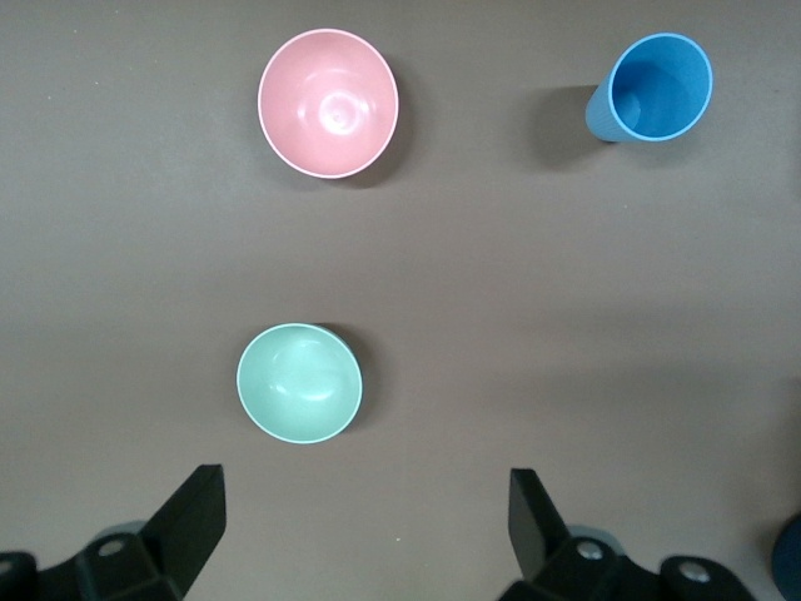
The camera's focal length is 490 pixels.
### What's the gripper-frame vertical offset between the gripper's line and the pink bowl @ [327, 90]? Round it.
In the wrist camera image, the vertical offset of the pink bowl @ [327, 90] from the gripper's pointing line is 9 inches up.

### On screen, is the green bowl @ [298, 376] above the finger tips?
Yes.

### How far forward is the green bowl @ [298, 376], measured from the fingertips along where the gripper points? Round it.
The axial distance from the jaws to the green bowl @ [298, 376] is 15 inches.

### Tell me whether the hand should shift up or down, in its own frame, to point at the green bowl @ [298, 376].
For pointing at the green bowl @ [298, 376], the required vertical shift in the gripper frame is down.

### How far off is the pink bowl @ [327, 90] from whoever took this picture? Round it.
The range from the camera to the pink bowl @ [327, 90] is 19 inches.

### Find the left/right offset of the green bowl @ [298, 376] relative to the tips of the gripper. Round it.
The TCP must translate sideways to align with the green bowl @ [298, 376], by 4 inches to the left.

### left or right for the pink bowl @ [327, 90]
With respect to the fingers, the pink bowl @ [327, 90] is located on the left.

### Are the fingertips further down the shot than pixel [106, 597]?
No.

